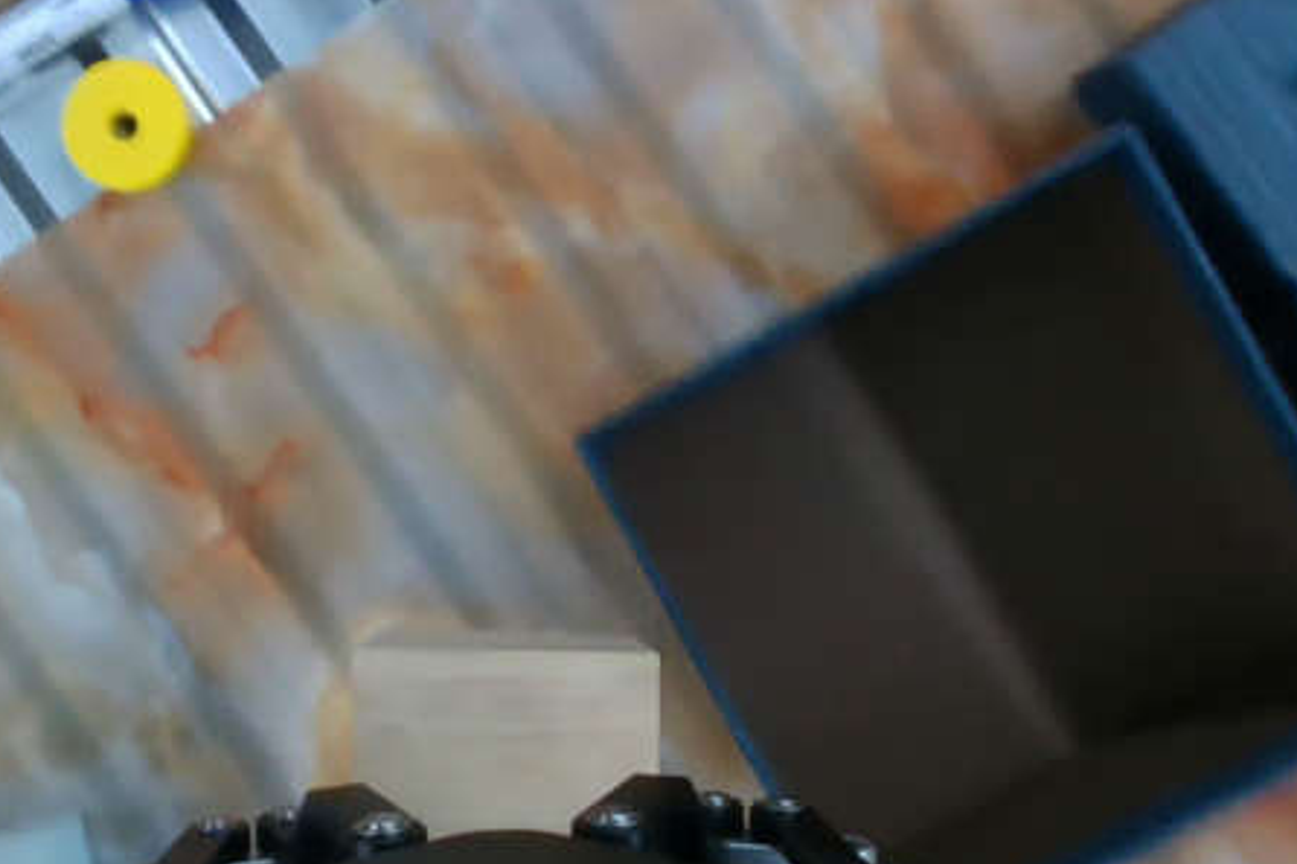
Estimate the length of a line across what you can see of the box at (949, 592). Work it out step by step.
Actual size ≈ 16.1 cm
Opposite edges: (729, 716), (1284, 404)
Size in the image = √((1284 − 729)² + (716 − 404)²) = 637 px
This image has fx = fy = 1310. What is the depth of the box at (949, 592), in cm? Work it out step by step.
Distance = focal length × actual size / size in the image = 1310 × 16.1 / 637 = 33.1 cm
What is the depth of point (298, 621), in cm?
38.3
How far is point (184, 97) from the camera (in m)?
0.381
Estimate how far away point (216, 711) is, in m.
0.385
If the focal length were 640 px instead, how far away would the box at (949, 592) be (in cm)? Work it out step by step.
Distance = focal length × actual size / size in the image = 640 × 16.1 / 637 = 16.2 cm
